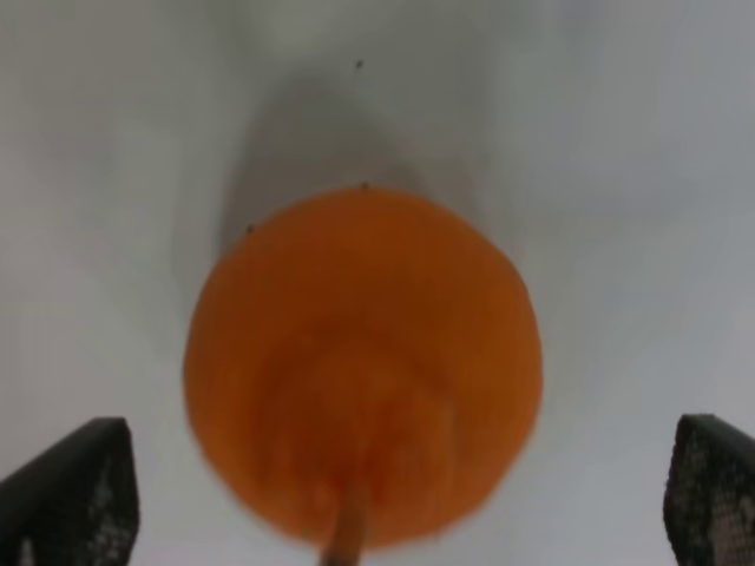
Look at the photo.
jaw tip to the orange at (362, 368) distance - 2.6 centimeters
